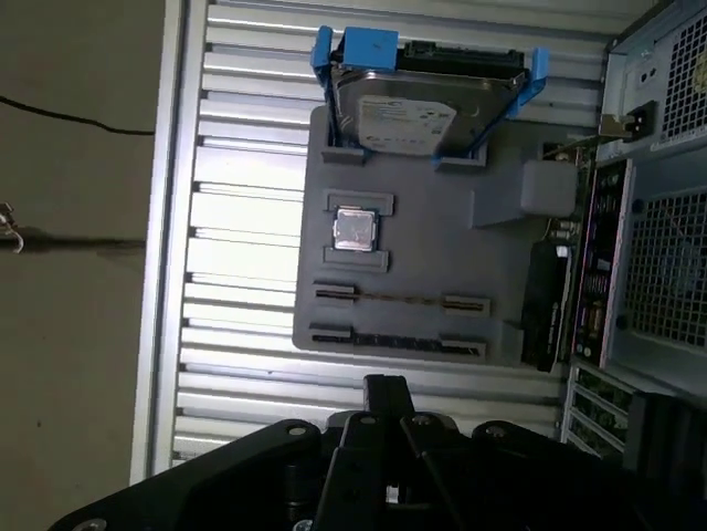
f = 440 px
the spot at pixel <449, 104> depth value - 24.7 cm
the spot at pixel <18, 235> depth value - 46.2 cm
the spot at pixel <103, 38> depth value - 114.3 cm
